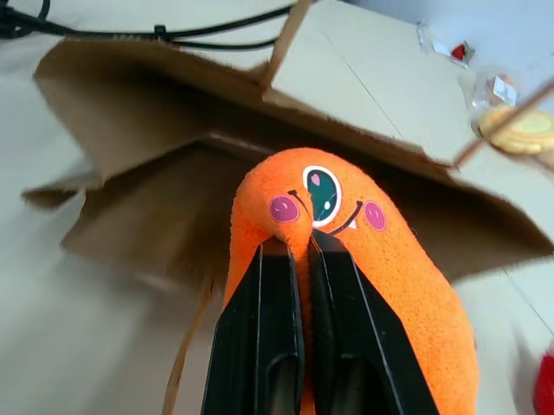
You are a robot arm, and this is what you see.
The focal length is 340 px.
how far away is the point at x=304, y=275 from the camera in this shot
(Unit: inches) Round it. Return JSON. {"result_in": 4}
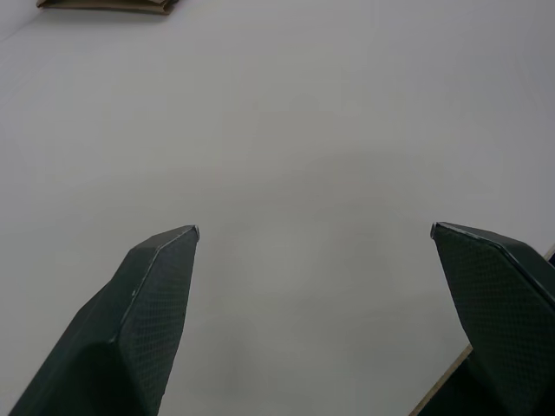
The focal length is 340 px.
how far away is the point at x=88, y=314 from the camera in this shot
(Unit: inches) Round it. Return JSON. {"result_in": 2}
